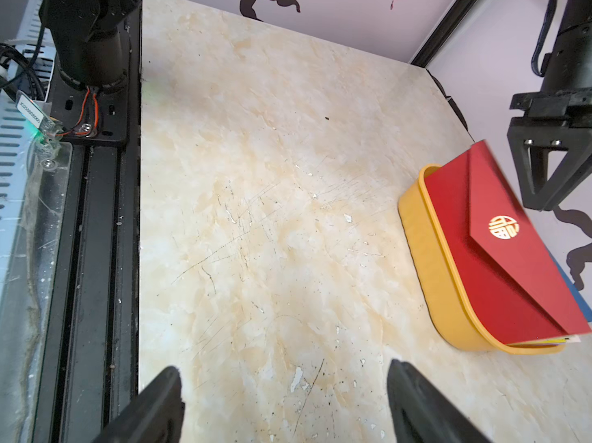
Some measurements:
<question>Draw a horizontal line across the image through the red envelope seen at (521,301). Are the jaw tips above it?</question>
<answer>no</answer>
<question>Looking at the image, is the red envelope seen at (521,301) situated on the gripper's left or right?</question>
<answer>right</answer>
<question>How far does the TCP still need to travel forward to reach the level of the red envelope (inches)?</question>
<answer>approx. 6 inches</answer>
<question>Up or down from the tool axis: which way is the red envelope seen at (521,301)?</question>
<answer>down</answer>
